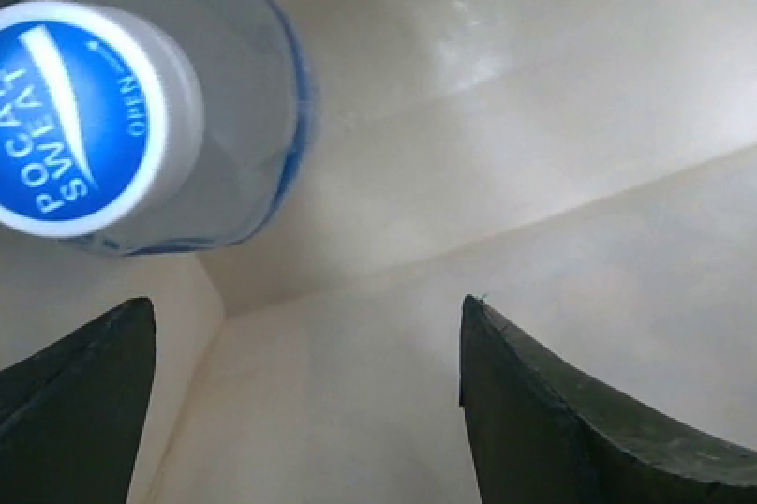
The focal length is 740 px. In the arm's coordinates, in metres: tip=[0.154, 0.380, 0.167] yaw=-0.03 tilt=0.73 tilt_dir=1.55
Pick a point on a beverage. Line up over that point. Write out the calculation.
Beverage: at (118, 128)
Going straight down, the gripper lands at: (322, 219)
Offset right in the image ≈ -0.018 m
Offset up in the image ≈ 0.038 m
Image right, in the arm's axes = (cos(yaw), sin(yaw)) = (cos(-0.03), sin(-0.03)) = (1.000, -0.030)
Image up, in the arm's axes = (-sin(yaw), cos(yaw)) = (0.030, 1.000)
Move = offset right * image right + offset up * image up = -0.018 * (1.000, -0.030) + 0.038 * (0.030, 1.000) = (-0.017, 0.039) m
Target = tip + move = (0.154, 0.380) + (-0.017, 0.039) = (0.137, 0.419) m
Length of the move = sqrt((-0.017)^2 + 0.039^2) = 0.043 m
Lined up before the move (within 0.02 m)? 0.043 >= 0.02, so no
